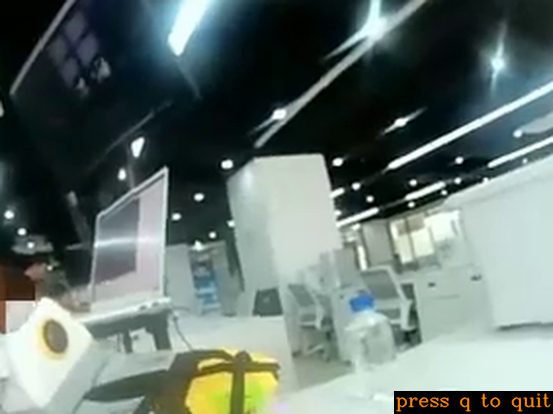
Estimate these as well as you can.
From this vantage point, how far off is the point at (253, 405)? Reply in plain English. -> 0.202 m or so.
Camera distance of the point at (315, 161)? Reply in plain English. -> 5.645 m or so.
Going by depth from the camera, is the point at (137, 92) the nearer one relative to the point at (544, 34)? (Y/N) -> Y
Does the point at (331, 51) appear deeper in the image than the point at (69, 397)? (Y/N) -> Y
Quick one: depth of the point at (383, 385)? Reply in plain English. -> The point at (383, 385) sits about 0.559 m away.
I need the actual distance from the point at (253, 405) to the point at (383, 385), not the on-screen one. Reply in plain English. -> 0.427 m
